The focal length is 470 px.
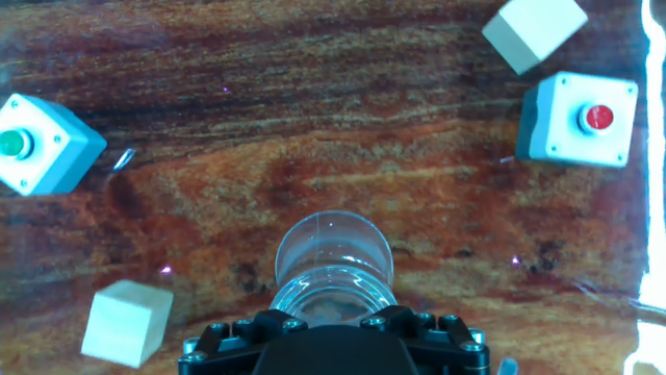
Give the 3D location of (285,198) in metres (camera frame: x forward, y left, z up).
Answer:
(0.510, 0.056, -0.005)

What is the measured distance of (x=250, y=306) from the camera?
51.5cm

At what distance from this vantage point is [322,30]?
1.648 feet

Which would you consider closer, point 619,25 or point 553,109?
point 553,109

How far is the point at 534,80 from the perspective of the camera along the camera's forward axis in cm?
50.0

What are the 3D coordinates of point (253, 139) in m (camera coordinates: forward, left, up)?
(0.508, 0.091, 0.060)

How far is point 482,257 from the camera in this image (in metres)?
0.508

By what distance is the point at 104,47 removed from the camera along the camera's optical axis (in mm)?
507

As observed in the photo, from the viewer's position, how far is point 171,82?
0.508 metres

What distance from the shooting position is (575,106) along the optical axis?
41.9 centimetres

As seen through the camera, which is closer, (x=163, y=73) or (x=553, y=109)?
(x=553, y=109)

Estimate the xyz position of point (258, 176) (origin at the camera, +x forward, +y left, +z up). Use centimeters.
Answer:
(51.0, 8.5, 1.9)

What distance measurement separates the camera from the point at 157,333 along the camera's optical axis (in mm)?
494

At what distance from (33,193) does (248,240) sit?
20.9 centimetres

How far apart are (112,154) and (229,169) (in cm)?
12.7

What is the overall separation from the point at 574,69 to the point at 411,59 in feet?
0.566

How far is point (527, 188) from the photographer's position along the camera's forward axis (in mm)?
504

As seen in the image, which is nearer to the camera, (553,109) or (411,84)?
(553,109)

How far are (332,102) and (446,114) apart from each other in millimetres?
123

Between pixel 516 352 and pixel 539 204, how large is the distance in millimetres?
162

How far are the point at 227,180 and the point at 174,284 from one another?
0.421 feet
